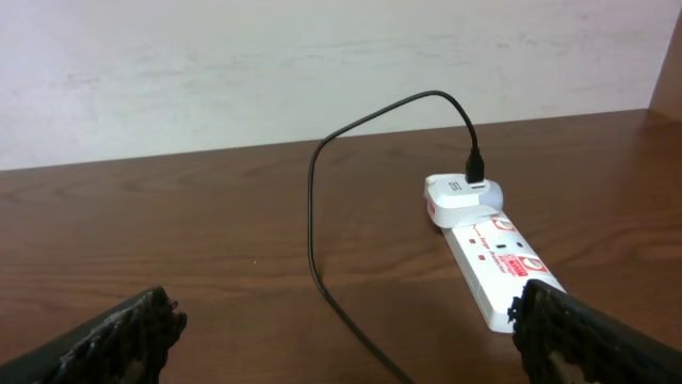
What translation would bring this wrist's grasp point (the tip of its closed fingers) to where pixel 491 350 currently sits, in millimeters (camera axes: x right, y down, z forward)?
(111, 81, 153)

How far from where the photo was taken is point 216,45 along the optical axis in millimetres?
530

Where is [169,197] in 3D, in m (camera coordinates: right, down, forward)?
(-0.241, 0.011, 0.494)

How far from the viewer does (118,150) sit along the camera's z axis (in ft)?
2.024

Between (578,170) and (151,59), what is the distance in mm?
637

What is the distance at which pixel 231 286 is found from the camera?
0.332 meters

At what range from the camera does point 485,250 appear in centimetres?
30.6

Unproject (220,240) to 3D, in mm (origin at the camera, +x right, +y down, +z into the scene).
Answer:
(-135, 58, 396)

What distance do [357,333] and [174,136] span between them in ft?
1.622

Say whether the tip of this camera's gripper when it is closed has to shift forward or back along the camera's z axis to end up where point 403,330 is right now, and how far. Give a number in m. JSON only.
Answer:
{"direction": "forward", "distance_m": 0.176}

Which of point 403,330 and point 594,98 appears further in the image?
point 594,98

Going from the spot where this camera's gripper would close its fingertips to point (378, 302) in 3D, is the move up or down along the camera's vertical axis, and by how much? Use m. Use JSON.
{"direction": "down", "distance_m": 0.061}

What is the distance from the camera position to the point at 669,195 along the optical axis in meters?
0.387

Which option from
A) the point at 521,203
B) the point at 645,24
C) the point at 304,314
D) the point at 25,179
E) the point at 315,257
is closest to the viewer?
the point at 304,314

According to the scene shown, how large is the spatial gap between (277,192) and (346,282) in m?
0.196

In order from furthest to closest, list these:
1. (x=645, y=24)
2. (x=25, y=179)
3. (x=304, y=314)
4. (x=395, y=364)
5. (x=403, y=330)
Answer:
(x=25, y=179) → (x=645, y=24) → (x=304, y=314) → (x=403, y=330) → (x=395, y=364)

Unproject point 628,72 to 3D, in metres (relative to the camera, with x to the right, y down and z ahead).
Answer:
(0.485, -0.197, 0.572)

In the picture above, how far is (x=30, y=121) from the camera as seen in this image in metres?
0.583

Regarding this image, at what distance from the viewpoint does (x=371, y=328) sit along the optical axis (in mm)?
276

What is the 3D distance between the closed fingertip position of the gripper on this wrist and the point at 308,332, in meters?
0.201

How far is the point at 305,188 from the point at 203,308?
0.690ft

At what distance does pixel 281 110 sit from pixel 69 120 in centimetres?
36.4

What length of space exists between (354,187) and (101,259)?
31.1 centimetres

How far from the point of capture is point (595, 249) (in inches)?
12.91

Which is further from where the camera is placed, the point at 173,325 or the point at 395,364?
the point at 395,364

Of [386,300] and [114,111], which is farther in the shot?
[114,111]

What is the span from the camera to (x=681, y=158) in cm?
44.9
